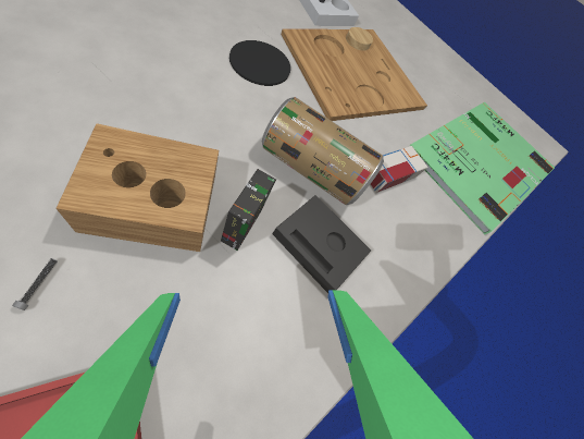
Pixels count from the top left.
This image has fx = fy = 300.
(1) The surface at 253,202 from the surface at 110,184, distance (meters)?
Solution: 0.118
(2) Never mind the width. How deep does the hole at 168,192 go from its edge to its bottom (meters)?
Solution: 0.039
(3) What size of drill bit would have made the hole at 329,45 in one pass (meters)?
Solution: 0.052
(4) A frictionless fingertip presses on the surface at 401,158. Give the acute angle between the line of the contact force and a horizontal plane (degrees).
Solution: 90
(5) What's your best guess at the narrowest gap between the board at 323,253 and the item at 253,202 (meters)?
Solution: 0.022
